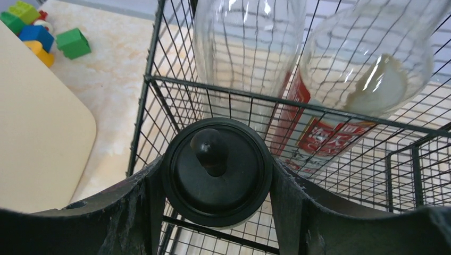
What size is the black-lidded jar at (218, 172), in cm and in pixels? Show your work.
Real size ≈ 6.1 cm
Edges: (163, 160), (270, 184)
Size in the image = √((270 − 163)² + (184 − 160)²) = 110 px
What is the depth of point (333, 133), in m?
0.143
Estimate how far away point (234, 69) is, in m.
0.123
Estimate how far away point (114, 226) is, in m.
0.069
